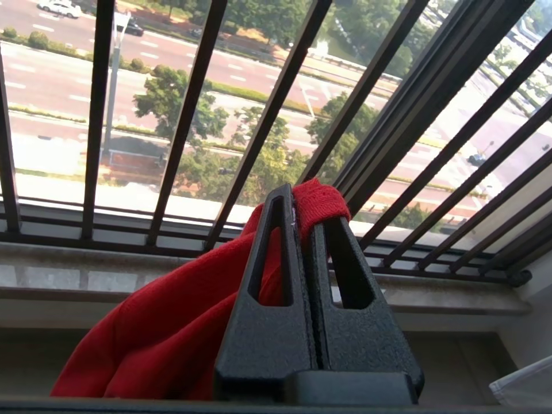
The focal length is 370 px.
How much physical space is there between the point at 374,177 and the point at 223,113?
34.2cm

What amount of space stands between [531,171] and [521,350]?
31.84 inches

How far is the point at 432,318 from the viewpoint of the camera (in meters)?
1.236

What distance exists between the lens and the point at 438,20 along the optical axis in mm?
598

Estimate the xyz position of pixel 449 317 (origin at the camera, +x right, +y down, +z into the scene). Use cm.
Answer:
(57.8, 36.8, 124.8)

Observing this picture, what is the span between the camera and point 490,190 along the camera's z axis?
0.941 meters

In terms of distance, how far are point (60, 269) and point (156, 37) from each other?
0.515m

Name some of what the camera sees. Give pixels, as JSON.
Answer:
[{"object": "red garment", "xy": [156, 338]}]

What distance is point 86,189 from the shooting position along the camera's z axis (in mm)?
661

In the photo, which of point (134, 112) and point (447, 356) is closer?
point (134, 112)

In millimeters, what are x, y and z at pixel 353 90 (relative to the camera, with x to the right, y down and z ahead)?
(128, -193, 623)

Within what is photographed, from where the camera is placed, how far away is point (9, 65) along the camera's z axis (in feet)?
1.644

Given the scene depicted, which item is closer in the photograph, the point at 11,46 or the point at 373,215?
the point at 11,46

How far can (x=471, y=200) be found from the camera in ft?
3.165

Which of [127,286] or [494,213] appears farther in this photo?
[494,213]

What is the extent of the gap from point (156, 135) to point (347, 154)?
392 millimetres

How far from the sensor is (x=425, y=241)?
1094mm

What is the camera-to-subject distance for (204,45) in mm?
502
